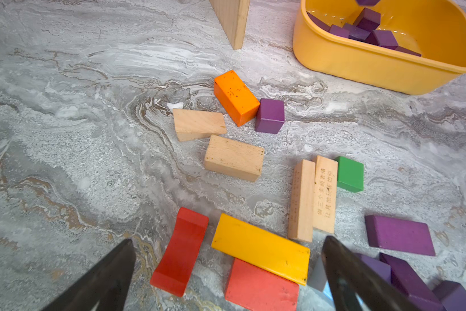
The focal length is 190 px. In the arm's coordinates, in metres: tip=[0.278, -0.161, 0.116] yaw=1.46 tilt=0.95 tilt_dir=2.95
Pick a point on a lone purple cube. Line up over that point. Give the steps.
Lone purple cube: pixel (270, 115)
Going straight down, the gripper lands at: (218, 244)
Gap right in the image ≈ 0.057 m
Gap up in the image ≈ 0.124 m
Image right, in the arm's axes = (cos(yaw), sin(yaw)) = (cos(1.46), sin(1.46)) = (0.111, 0.994)
Image up, in the arm's axes = (-sin(yaw), cos(yaw)) = (-0.994, 0.111)
Move = gap right * image right + gap up * image up = 0.057 * (0.111, 0.994) + 0.124 * (-0.994, 0.111) = (-0.117, 0.070) m
Target = tip + move = (0.278, -0.161) + (-0.117, 0.070) = (0.161, -0.091) m
Distance to move = sqrt((-0.117)^2 + 0.070^2) = 0.136 m
Lined up before the move (within 0.02 m)? 0.136 >= 0.02, so no
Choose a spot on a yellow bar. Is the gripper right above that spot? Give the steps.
Yellow bar: pixel (260, 249)
Going straight down, the gripper lands at: (218, 244)
Gap right in the image ≈ 0.040 m
Gap up in the image ≈ -0.005 m
Image right, in the arm's axes = (cos(yaw), sin(yaw)) = (cos(1.46), sin(1.46)) = (0.111, 0.994)
Image up, in the arm's axes = (-sin(yaw), cos(yaw)) = (-0.994, 0.111)
Move = gap right * image right + gap up * image up = 0.040 * (0.111, 0.994) + (-0.005) * (-0.994, 0.111) = (0.009, 0.039) m
Target = tip + move = (0.278, -0.161) + (0.009, 0.039) = (0.287, -0.122) m
Distance to move = sqrt(0.009^2 + 0.039^2) = 0.040 m
Lined up (within 0.02 m)? 0.040 >= 0.02, so no
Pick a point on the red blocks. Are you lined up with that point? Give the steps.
Red blocks: pixel (180, 253)
Going straight down, the gripper lands at: (218, 244)
Gap right in the image ≈ -0.033 m
Gap up in the image ≈ -0.008 m
Image right, in the arm's axes = (cos(yaw), sin(yaw)) = (cos(1.46), sin(1.46)) = (0.111, 0.994)
Image up, in the arm's axes = (-sin(yaw), cos(yaw)) = (-0.994, 0.111)
Move = gap right * image right + gap up * image up = -0.033 * (0.111, 0.994) + (-0.008) * (-0.994, 0.111) = (0.004, -0.034) m
Target = tip + move = (0.278, -0.161) + (0.004, -0.034) = (0.282, -0.195) m
Distance to move = sqrt(0.004^2 + (-0.034)^2) = 0.034 m
Lined up (within 0.02 m)? 0.034 >= 0.02, so no
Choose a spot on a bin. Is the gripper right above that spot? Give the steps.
Bin: pixel (372, 67)
Going straight down, the gripper lands at: (218, 244)
Gap right in the image ≈ 0.202 m
Gap up in the image ≈ 0.199 m
Image right, in the arm's axes = (cos(yaw), sin(yaw)) = (cos(1.46), sin(1.46)) = (0.111, 0.994)
Image up, in the arm's axes = (-sin(yaw), cos(yaw)) = (-0.994, 0.111)
Move = gap right * image right + gap up * image up = 0.202 * (0.111, 0.994) + 0.199 * (-0.994, 0.111) = (-0.175, 0.223) m
Target = tip + move = (0.278, -0.161) + (-0.175, 0.223) = (0.103, 0.062) m
Distance to move = sqrt((-0.175)^2 + 0.223^2) = 0.283 m
Lined up (within 0.02 m)? 0.283 >= 0.02, so no
